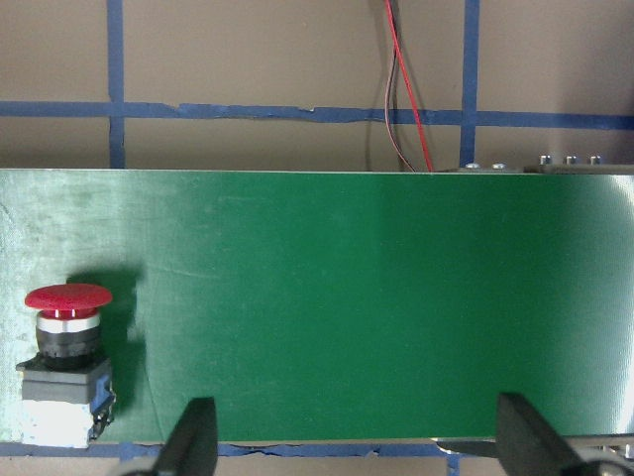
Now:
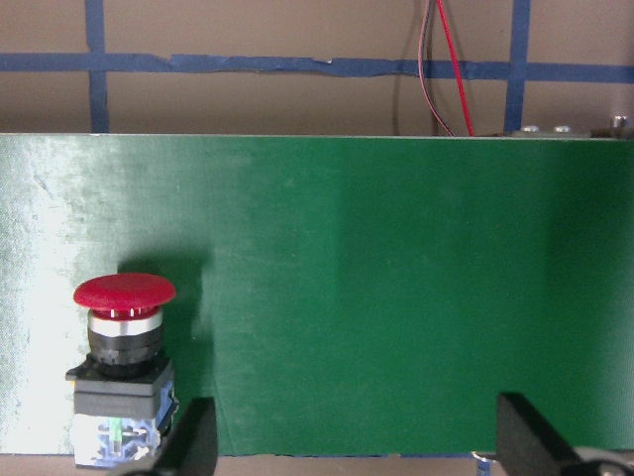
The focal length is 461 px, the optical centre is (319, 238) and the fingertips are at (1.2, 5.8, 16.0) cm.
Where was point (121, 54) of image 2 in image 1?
[137, 103]
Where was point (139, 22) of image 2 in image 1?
[153, 77]
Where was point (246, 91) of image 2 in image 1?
[241, 134]
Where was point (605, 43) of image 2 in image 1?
[541, 95]
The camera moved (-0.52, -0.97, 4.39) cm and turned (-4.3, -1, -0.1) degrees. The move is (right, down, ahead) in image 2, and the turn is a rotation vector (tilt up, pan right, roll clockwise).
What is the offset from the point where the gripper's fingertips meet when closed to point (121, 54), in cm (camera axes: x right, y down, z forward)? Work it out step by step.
Match in image 1: (137, 103)
Lens distortion: small
Without the rotation = (137, 103) rotated by (4.3, 1, 0.1) degrees = (142, 65)
Disparity in x = 142 - 121 = 21 px
Pixels from centre = 142 - 319 = -177 px
Depth = (focal length * move right - pixels from centre * move ahead) / disparity = (461 * (-0.52) - (-177) * 4.39) / 21 = (-239.72 - (-777.03)) / 21 = 537.31 / 21 = 25.6 cm
Right of the camera = (x - centre x) * depth / focal length = (121 - 319) * 25.6 / 461 = -11.0 cm
Down from the camera = (y - centre y) * depth / focal length = (54 - 238) * 25.6 / 461 = -10.2 cm
From the fingertips = (right, down, depth) - fingertips = (-11.0, -10.2, 25.6) - (1.2, 5.8, 16.0) = (-12.2, -16.0, 9.6) cm
Would the fingertips close on that exact spot? no
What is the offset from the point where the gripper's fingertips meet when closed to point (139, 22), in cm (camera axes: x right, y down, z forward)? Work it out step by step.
Match in image 1: (153, 77)
Lens distortion: small
Without the rotation = (153, 77) rotated by (4.3, 1, 0.1) degrees = (158, 38)
Disparity in x = 158 - 139 = 19 px
Pixels from centre = 158 - 319 = -161 px
Depth = (focal length * move right - pixels from centre * move ahead) / disparity = (461 * (-0.52) - (-161) * 4.39) / 19 = (-239.72 - (-706.79)) / 19 = 467.07 / 19 = 24.6 cm
Right of the camera = (x - centre x) * depth / focal length = (139 - 319) * 24.6 / 461 = -9.6 cm
Down from the camera = (y - centre y) * depth / focal length = (22 - 238) * 24.6 / 461 = -11.5 cm
From the fingertips = (right, down, depth) - fingertips = (-9.6, -11.5, 24.6) - (1.2, 5.8, 16.0) = (-10.8, -17.3, 8.6) cm
Would the fingertips close on that exact spot? no
